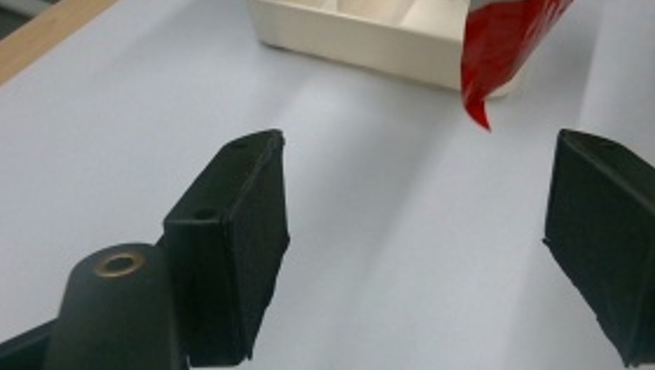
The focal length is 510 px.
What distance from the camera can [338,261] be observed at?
294mm

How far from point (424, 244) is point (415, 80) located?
149 millimetres

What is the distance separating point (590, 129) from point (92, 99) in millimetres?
365

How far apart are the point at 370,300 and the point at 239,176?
0.666 ft

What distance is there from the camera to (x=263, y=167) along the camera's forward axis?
95mm

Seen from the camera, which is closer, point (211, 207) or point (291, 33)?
point (211, 207)

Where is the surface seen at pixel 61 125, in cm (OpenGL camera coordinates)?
(-18.3, 4.1, -37.6)

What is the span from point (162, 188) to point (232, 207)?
0.271 metres

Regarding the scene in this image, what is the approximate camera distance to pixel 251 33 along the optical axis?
437 mm

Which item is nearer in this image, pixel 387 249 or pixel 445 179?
pixel 387 249

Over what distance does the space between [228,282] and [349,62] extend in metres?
0.333

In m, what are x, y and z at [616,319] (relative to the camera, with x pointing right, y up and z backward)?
(0.050, -0.023, -0.082)

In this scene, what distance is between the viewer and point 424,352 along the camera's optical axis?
0.842ft

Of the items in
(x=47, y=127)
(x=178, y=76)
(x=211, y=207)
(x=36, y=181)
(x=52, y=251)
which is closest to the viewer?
(x=211, y=207)

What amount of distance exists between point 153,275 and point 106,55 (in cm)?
39.8

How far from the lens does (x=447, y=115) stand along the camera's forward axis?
14.34 inches

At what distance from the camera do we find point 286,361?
259 millimetres

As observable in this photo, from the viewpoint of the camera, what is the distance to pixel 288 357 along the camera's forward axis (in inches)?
10.26

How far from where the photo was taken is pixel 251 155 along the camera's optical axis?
0.097 m

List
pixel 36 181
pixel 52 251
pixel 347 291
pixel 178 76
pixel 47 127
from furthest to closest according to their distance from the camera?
pixel 178 76
pixel 47 127
pixel 36 181
pixel 52 251
pixel 347 291

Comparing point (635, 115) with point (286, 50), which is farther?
point (286, 50)

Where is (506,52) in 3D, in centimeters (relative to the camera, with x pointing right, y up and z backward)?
(7.0, 5.2, -19.3)

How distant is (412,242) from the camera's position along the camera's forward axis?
0.981 ft
